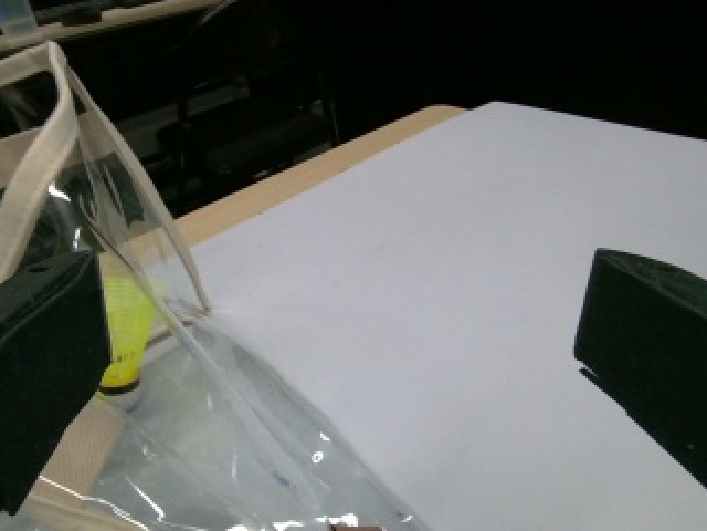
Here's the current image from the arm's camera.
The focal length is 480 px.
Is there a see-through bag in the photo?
Yes, on the left.
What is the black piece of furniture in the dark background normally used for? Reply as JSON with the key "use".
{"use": "sitting on"}
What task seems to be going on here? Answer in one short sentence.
The gripper seems to be putting a shuttlecock into a clear bag or taking it out.
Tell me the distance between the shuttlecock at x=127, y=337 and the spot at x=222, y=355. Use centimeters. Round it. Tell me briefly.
The distance is about 7 cm.
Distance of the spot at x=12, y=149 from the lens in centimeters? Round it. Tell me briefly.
Approximately 25 cm.
